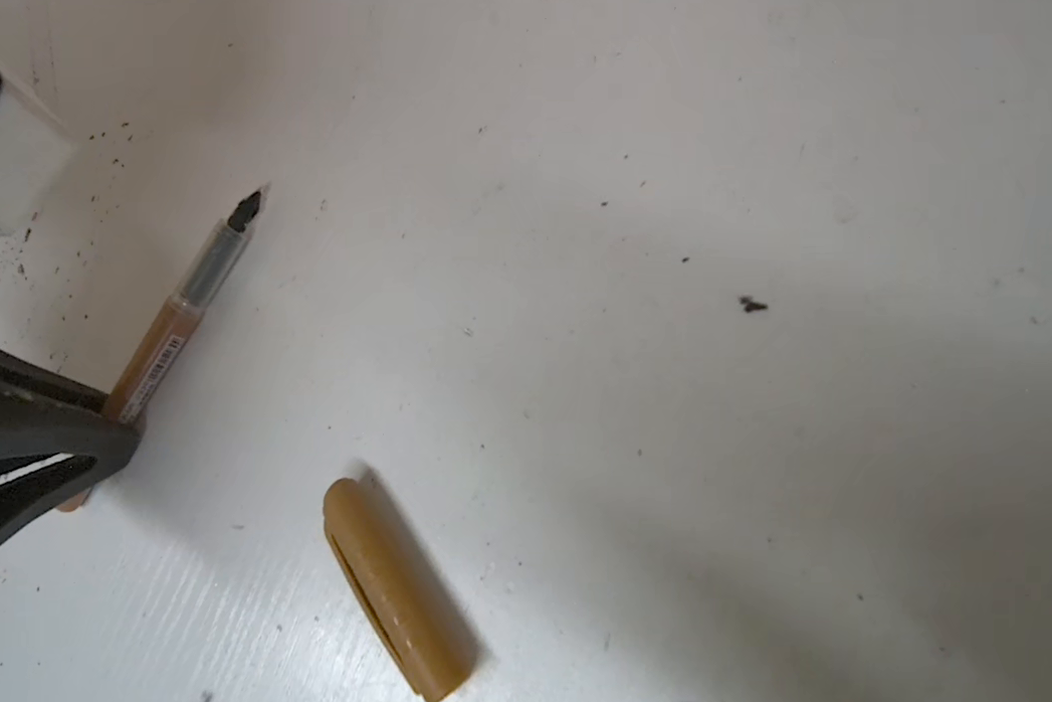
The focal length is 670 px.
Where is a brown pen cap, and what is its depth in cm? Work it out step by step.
Pixel: (417, 622)
Edges: (363, 607), (427, 566)
Apparent size = √((427 − 363)² + (607 − 566)²) = 76 px
Physical size ≈ 2.0 cm
Depth = focal length × physical size / apparent size = 670 × 2.0 / 76 = 17.6 cm
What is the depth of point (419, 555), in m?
0.181
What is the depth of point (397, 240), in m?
0.200
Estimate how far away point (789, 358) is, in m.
0.152
